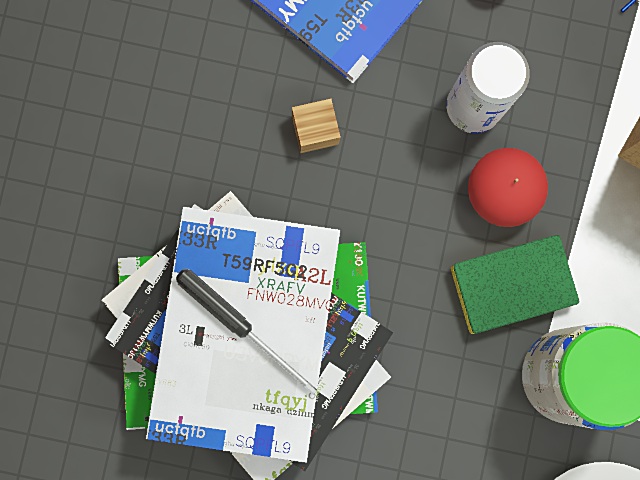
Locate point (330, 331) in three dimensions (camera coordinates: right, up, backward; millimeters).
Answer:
(9, -80, -1079)

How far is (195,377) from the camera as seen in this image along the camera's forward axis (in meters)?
1.039

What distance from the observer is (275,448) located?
3.394ft

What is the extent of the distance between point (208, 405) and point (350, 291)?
0.172m

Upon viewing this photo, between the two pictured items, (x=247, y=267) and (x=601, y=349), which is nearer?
(x=601, y=349)

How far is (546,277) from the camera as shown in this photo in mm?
1114

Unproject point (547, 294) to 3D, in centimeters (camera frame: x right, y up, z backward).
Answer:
(20.6, -4.9, -111.3)

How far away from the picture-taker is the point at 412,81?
3.791 feet

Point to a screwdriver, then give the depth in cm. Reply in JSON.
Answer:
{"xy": [231, 318], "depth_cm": 103.0}

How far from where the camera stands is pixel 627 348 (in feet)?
3.218

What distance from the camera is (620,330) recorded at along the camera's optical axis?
3.223ft

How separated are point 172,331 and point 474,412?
0.949ft

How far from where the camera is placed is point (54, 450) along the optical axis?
1109 millimetres

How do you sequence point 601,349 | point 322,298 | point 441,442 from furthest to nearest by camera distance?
point 441,442 → point 322,298 → point 601,349

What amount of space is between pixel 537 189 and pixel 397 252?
0.466 feet

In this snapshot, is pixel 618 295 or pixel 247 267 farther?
pixel 618 295

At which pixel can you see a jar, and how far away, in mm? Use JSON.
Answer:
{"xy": [585, 376], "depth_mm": 978}

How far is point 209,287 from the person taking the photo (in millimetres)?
1038

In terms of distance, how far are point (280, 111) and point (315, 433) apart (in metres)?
0.300
